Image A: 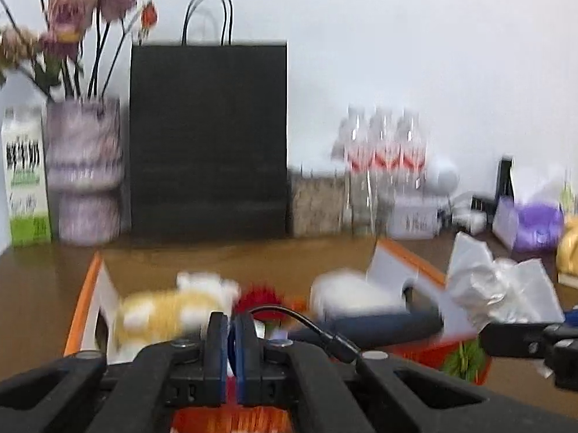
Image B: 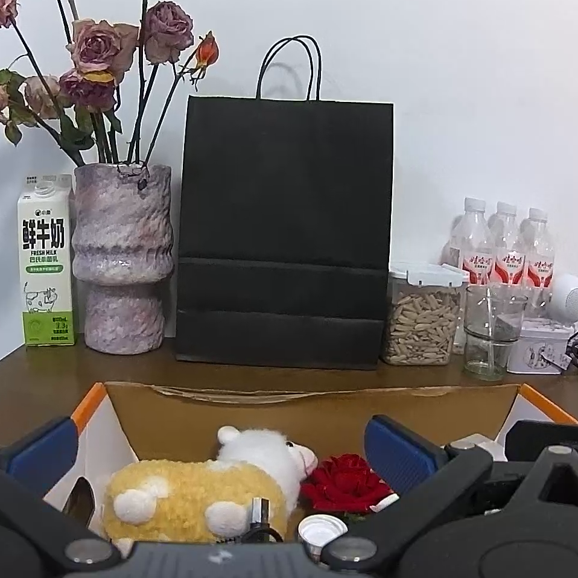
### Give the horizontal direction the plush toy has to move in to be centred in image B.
right

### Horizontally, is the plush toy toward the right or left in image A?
left

